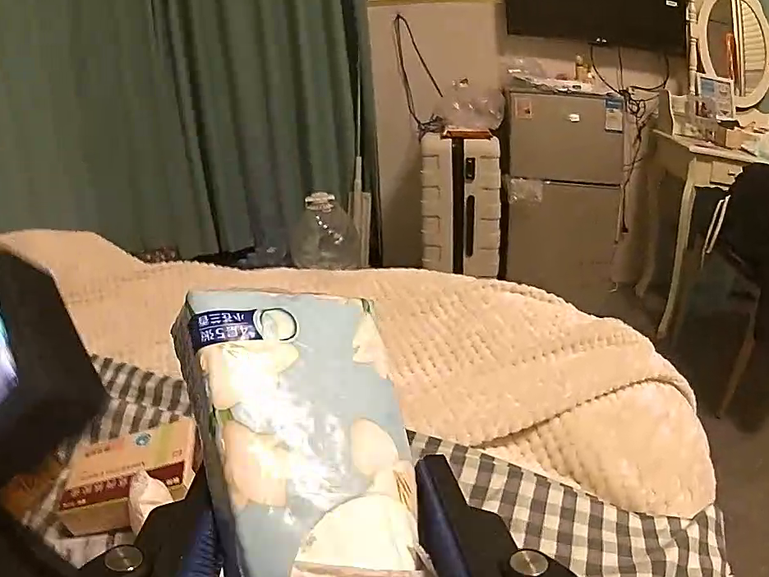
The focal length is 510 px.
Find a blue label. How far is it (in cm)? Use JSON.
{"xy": [210, 328], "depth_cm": 10.9}
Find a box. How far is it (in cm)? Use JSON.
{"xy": [91, 502], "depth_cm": 30.3}
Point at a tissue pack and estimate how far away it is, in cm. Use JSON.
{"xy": [292, 395], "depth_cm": 10.8}
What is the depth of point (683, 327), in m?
1.531
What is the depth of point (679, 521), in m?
0.239
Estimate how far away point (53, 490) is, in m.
0.357
